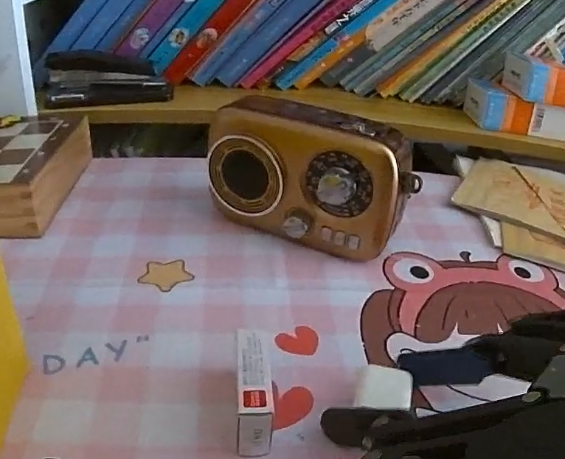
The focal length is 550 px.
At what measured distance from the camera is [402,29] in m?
0.550

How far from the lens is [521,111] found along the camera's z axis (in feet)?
1.744

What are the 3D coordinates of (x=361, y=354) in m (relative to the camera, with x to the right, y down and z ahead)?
(0.045, 0.070, 0.304)

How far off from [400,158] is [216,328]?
0.155 m

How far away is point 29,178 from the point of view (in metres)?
0.366

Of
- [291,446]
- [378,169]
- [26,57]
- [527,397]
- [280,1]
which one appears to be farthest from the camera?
[280,1]

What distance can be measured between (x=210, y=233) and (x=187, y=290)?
0.069m

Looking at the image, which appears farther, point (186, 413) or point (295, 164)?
point (295, 164)

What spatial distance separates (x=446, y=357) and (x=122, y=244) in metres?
0.239

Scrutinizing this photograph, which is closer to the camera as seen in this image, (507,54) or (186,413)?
(186,413)

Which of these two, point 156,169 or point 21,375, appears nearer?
point 21,375

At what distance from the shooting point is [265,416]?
22.6 centimetres

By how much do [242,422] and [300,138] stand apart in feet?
0.640

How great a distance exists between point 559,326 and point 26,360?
0.268 m

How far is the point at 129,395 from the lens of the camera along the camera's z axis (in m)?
0.264

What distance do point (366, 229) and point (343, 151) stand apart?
0.178 feet

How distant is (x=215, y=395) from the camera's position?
26.9 cm

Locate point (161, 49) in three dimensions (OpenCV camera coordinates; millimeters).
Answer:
(-121, -192, 547)

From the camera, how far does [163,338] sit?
0.995ft

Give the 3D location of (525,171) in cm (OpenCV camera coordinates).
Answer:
(25.0, -6.8, 53.0)

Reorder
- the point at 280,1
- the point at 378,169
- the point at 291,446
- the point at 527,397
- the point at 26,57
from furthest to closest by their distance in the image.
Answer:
the point at 280,1 → the point at 26,57 → the point at 378,169 → the point at 291,446 → the point at 527,397

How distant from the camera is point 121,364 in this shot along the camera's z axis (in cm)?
28.3

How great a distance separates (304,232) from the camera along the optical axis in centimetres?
37.2
